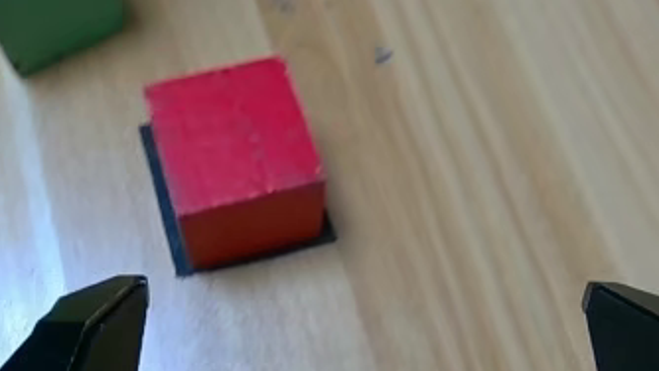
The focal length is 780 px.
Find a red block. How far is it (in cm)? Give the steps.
Location: (243, 174)
Edges: (215, 72), (265, 252)
Size in pixels = √((265 − 215)² + (252 − 72)²) = 187 px
True size ≈ 5.3 cm
Distance from the camera = focal length × true size / size in pixels = 780 × 5.3 / 187 = 22.1 cm
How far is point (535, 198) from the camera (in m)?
0.247
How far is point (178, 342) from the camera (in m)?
0.225
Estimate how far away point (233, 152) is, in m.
0.204
